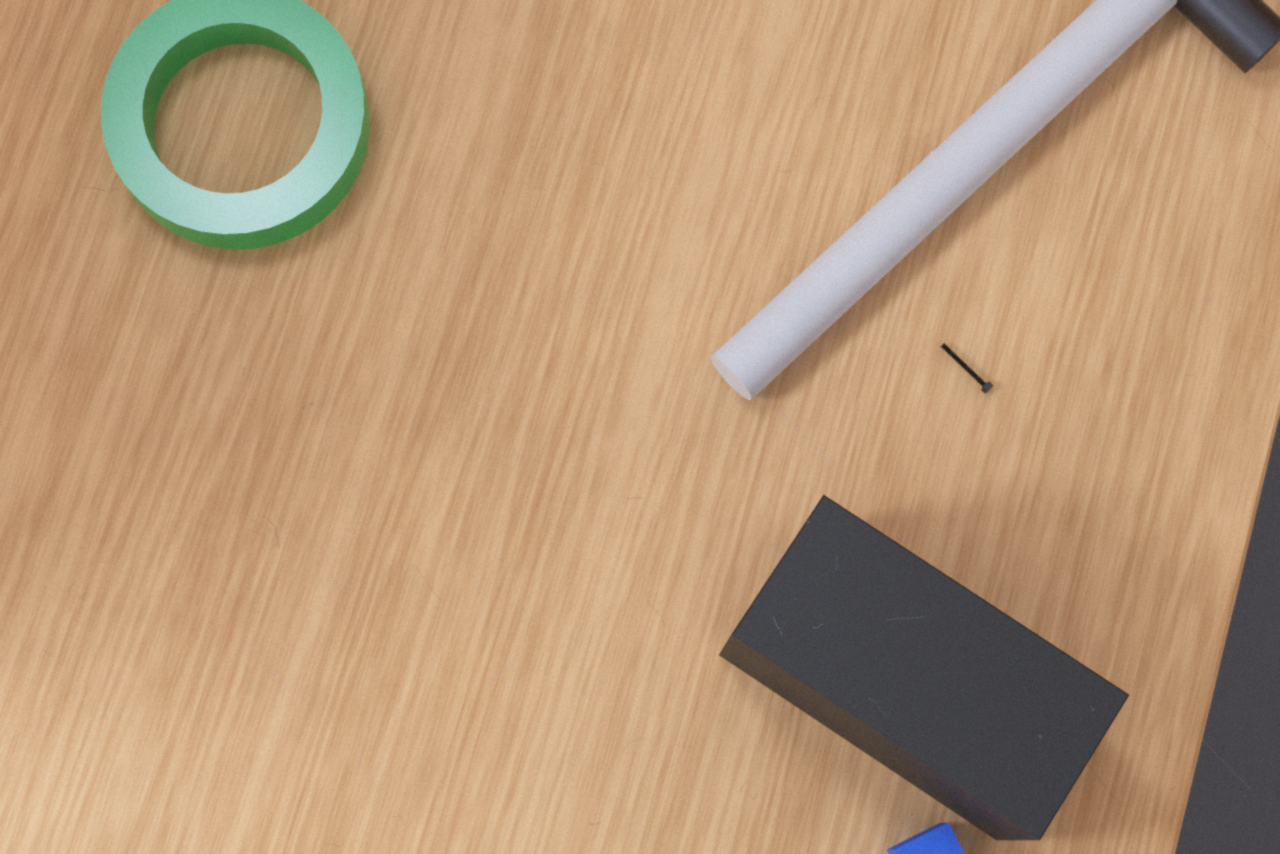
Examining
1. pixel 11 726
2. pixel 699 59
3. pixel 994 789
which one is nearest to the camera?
pixel 994 789

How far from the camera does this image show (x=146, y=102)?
0.898m

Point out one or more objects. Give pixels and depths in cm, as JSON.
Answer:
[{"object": "bolt", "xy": [968, 369], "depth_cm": 89.6}]

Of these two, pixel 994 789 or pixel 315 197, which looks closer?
pixel 994 789

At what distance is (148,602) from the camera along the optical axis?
87.5 centimetres

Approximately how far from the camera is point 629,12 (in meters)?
0.929

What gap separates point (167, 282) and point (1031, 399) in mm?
372

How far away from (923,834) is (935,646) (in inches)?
3.81

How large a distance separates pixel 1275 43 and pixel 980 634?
0.313m

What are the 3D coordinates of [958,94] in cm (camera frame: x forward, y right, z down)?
(92.4, 14.0, -14.6)

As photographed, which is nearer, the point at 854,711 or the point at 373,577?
the point at 854,711

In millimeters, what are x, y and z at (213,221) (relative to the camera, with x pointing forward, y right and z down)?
(882, -178, -86)

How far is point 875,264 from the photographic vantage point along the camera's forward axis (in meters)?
0.884

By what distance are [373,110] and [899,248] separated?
236 millimetres

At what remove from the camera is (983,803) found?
77.9 cm

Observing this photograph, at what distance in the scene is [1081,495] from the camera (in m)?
0.890

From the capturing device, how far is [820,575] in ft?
2.598

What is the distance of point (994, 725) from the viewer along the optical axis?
2.566 ft
